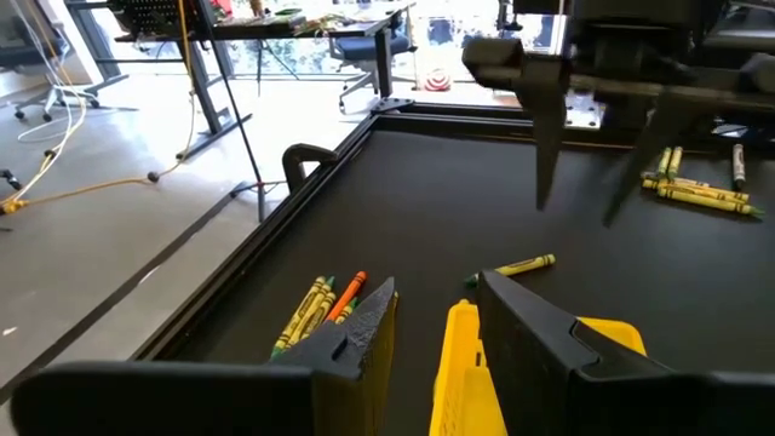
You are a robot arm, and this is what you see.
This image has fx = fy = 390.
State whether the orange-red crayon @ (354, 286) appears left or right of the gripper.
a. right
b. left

b. left

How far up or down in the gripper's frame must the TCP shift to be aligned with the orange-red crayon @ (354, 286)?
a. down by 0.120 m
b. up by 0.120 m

a. down by 0.120 m

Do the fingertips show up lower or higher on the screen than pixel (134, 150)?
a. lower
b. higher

a. lower

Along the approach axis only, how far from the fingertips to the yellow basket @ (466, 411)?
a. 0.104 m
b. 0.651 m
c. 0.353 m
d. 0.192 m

a. 0.104 m

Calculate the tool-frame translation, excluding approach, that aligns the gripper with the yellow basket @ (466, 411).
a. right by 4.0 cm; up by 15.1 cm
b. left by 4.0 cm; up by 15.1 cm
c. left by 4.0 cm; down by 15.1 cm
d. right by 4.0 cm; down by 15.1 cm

d. right by 4.0 cm; down by 15.1 cm

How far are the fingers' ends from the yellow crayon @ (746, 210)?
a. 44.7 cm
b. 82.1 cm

a. 44.7 cm

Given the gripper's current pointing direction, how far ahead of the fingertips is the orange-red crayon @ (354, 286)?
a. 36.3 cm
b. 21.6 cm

b. 21.6 cm

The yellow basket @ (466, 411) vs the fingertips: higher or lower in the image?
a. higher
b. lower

b. lower

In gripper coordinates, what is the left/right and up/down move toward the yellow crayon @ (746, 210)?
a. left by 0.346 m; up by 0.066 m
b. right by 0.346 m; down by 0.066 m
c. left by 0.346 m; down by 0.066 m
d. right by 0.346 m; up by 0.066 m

b. right by 0.346 m; down by 0.066 m

